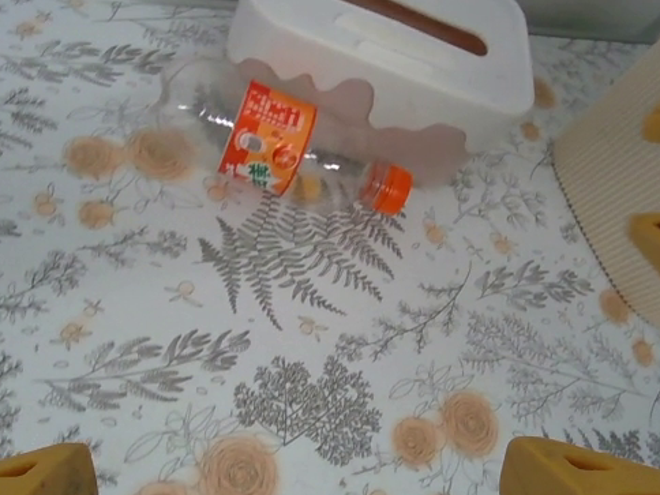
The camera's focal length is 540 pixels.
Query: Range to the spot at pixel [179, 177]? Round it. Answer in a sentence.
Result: Its depth is about 33 cm.
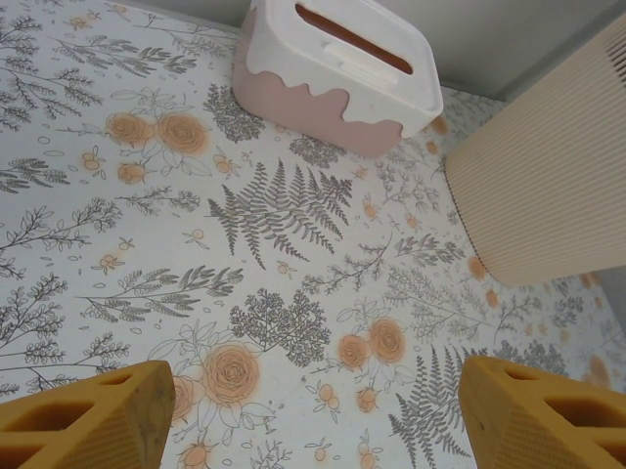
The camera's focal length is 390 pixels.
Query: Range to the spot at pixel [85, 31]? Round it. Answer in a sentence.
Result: Its depth is about 31 cm.
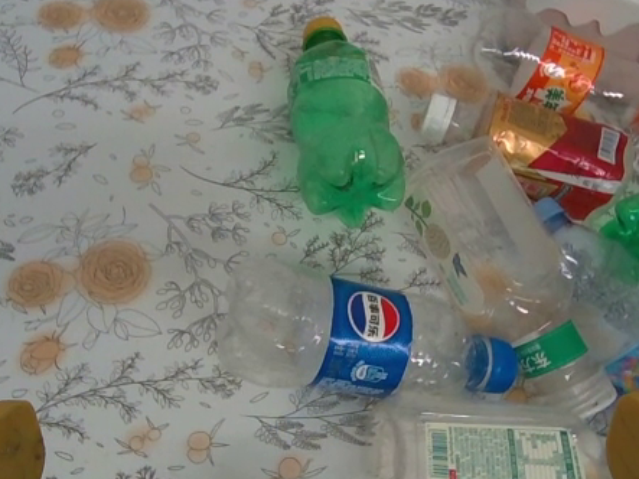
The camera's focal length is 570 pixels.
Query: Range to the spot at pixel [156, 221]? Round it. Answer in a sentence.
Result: Its depth is about 34 cm.
